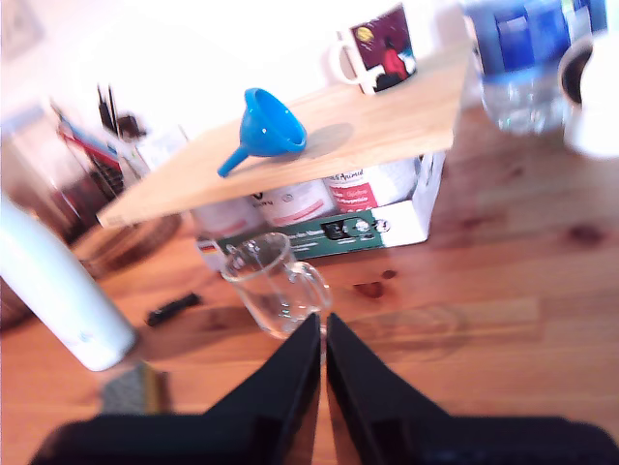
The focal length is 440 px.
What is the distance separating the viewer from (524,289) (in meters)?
0.37

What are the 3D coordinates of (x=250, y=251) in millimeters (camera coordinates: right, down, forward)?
(-58, 17, 389)

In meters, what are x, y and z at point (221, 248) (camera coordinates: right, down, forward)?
(-0.126, 0.022, 0.592)

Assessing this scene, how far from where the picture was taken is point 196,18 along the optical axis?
0.81 meters

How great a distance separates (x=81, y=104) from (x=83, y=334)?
27.18 inches

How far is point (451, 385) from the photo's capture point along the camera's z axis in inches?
12.89

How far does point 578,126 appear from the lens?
1.606ft

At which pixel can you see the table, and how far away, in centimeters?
[502, 271], 40.0 centimeters

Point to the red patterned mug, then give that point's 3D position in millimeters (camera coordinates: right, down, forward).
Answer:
[376,47], at (69, -207, 495)

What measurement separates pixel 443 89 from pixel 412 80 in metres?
0.07

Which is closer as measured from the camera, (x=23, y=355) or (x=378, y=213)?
(x=378, y=213)

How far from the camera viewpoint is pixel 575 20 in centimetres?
49.6

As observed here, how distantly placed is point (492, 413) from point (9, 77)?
120.5 cm

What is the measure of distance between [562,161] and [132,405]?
0.53 meters

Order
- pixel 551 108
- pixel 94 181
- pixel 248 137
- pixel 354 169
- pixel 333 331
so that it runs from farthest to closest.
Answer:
pixel 94 181, pixel 551 108, pixel 248 137, pixel 354 169, pixel 333 331

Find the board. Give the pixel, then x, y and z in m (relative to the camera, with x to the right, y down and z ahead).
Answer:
(387, 120), at (0.071, -0.111, 0.437)

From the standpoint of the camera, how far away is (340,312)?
44.6 cm

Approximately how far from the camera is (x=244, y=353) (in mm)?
457

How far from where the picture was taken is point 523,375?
310 millimetres

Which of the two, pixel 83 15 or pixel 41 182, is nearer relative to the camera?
pixel 83 15
